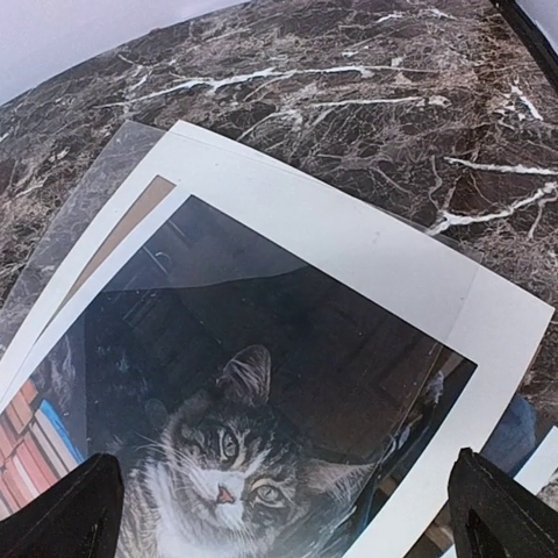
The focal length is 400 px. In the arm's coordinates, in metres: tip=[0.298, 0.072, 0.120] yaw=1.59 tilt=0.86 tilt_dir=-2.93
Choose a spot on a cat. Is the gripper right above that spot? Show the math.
Cat: at (229, 485)
Where the gripper would land: (330, 458)
Error right in the image ≈ -0.055 m
Error up in the image ≈ -0.016 m
Image right, in the arm's axes = (cos(yaw), sin(yaw)) = (cos(1.59), sin(1.59)) = (-0.019, 1.000)
Image up, in the arm's axes = (-sin(yaw), cos(yaw)) = (-1.000, -0.019)
Move = error right × image right + error up × image up = -0.055 × (-0.019, 1.000) + (-0.016) × (-1.000, -0.019) = (0.017, -0.055) m
New position = tip + move = (0.298, 0.072) + (0.017, -0.055) = (0.315, 0.017) m
Distance to move = √(0.017² + (-0.055)²) = 0.058 m
Lined up (within 0.02 m)? 0.058 ≥ 0.02, so no
